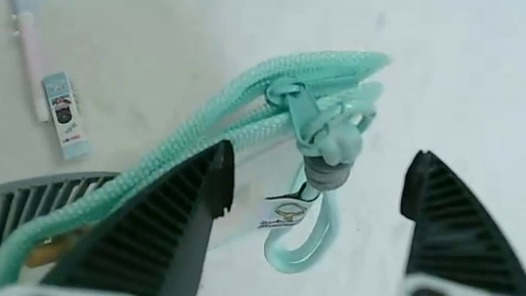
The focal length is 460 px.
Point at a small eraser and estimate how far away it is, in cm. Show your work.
Location: (75, 144)
Edge pixels: (54, 73), (79, 158)
Span in pixels = sqrt((79 - 54)**2 + (158 - 73)**2) = 89 px
True span ~ 6.1 cm
Depth = focal length * true span / span in pixels = 460 * 6.1 / 89 = 31.5 cm
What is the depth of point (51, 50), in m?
0.323
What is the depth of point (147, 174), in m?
0.141
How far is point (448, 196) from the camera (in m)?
0.111
